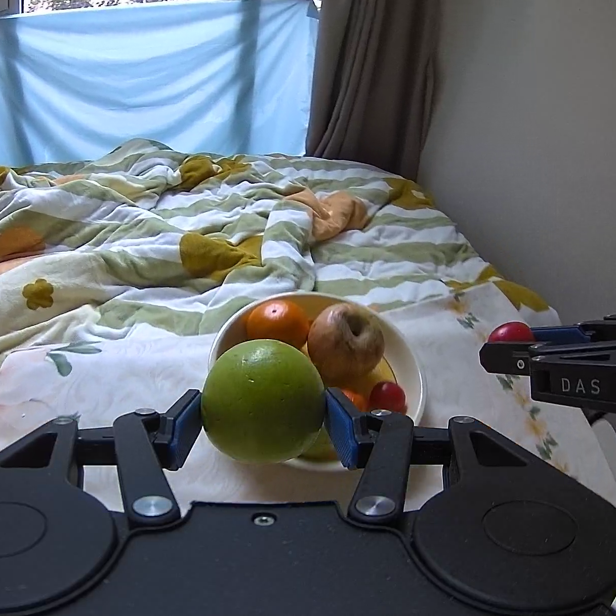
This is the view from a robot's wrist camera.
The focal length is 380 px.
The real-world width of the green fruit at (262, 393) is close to 0.04m.
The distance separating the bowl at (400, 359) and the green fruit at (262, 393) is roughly 0.27m.
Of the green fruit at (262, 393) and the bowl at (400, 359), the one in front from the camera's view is the green fruit.
